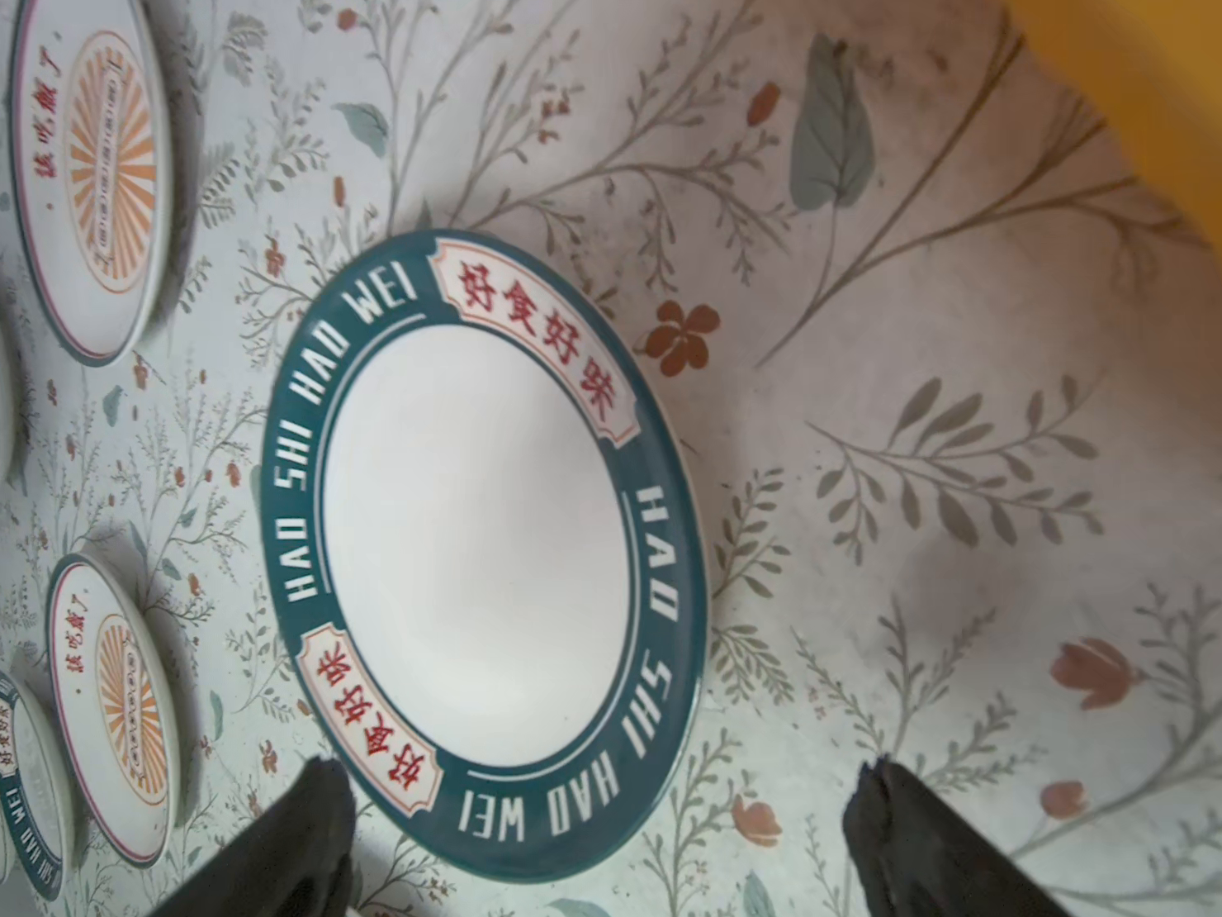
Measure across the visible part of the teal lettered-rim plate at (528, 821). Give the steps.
Real span: about 17.4 cm
Opposite edges: (418, 232), (551, 880)
Span in the image = sqrt((551 - 418)^2 + (880 - 232)^2) = 662 px
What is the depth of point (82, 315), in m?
0.300
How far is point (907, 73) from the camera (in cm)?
10.7
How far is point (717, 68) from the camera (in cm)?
12.5
